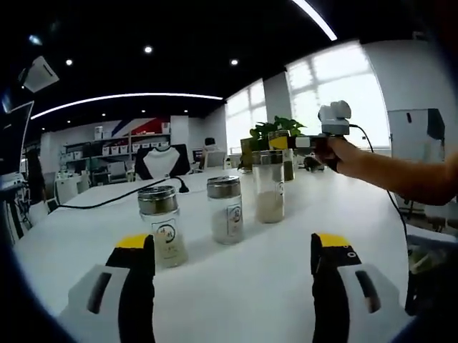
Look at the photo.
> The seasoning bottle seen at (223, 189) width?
It's about 1.6 in across.
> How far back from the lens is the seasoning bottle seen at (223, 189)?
About 7.2 in from the camera.
